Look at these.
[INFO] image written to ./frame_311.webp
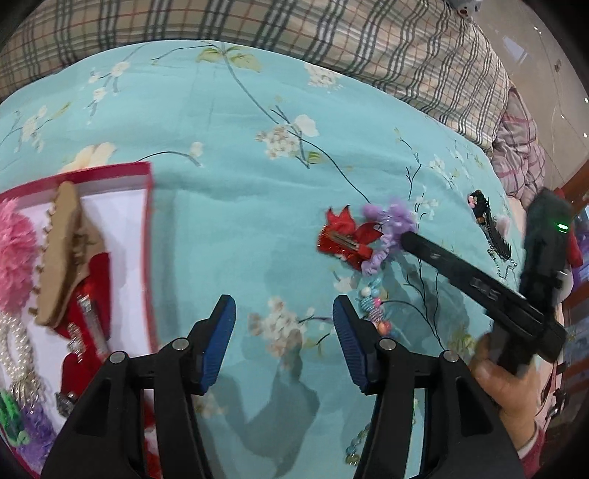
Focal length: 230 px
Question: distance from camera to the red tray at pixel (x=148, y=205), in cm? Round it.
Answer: 14 cm

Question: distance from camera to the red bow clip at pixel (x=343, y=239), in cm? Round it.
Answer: 20 cm

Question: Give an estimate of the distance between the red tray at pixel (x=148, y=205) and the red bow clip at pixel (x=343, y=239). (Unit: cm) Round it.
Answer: 16 cm

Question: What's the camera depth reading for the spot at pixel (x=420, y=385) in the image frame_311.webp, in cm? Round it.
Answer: 6 cm

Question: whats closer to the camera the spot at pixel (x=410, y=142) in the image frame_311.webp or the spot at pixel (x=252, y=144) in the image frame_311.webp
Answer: The spot at pixel (x=252, y=144) in the image frame_311.webp

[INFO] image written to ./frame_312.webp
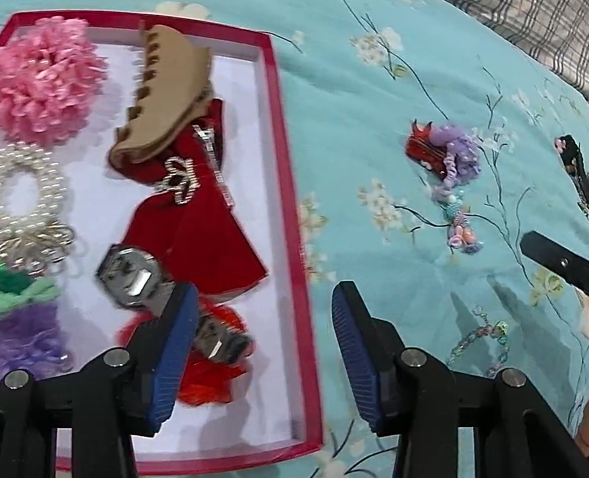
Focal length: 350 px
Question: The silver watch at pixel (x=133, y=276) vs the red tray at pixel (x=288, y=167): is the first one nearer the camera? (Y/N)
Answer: Y

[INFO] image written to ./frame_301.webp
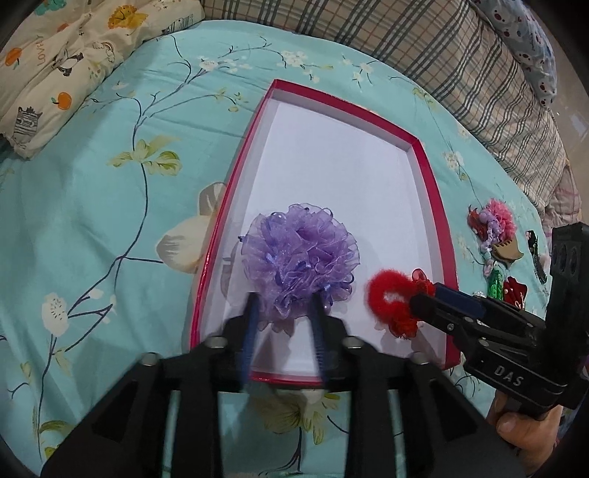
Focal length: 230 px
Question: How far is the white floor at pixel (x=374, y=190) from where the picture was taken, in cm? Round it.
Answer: 22 cm

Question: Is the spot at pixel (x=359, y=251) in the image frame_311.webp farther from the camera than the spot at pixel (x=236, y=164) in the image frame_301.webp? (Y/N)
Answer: Y

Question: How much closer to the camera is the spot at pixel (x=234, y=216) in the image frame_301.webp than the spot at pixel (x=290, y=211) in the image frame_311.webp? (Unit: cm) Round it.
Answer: 4 cm

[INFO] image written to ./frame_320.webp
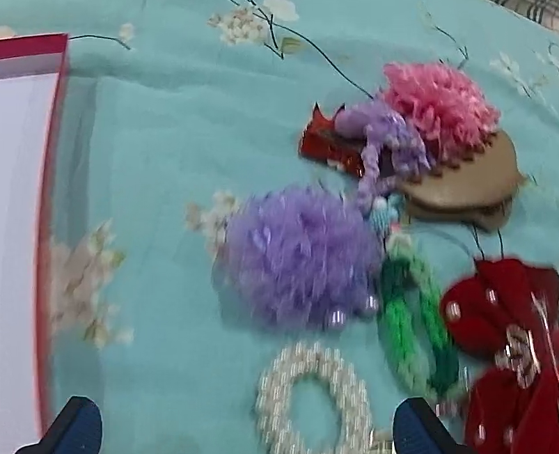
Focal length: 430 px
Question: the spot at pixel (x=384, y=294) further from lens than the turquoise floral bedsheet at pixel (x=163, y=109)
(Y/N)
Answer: N

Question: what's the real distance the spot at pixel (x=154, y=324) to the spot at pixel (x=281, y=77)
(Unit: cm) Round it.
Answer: 20 cm

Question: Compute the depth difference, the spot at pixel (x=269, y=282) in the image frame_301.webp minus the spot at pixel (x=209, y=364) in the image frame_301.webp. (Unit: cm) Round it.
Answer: 5 cm

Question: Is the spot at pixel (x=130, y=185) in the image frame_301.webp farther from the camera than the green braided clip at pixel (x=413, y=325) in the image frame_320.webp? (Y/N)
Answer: N

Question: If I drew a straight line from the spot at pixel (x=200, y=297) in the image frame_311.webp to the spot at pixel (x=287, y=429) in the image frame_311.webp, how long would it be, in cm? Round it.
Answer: 12 cm

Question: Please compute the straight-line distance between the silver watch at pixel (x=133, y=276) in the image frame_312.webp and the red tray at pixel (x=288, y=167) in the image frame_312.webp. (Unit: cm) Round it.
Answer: 11 cm

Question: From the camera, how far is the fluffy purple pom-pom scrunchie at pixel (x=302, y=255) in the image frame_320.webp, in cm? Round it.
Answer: 19 cm

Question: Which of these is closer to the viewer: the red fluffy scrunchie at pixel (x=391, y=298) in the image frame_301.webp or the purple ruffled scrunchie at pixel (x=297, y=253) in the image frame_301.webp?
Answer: The purple ruffled scrunchie

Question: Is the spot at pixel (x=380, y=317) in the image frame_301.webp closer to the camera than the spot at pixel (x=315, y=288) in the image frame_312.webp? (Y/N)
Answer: Y

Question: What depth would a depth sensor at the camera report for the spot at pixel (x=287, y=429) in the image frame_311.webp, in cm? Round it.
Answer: 13 cm

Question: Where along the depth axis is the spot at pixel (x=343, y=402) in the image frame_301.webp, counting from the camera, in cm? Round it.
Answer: 12 cm

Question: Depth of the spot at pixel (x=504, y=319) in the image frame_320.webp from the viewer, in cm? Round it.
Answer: 20 cm

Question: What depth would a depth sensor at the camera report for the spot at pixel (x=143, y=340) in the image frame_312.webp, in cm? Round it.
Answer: 9 cm

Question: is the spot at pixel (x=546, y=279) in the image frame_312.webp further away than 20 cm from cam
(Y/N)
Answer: Y

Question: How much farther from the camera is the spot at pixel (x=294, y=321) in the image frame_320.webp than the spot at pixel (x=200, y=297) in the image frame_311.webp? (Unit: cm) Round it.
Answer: 4 cm

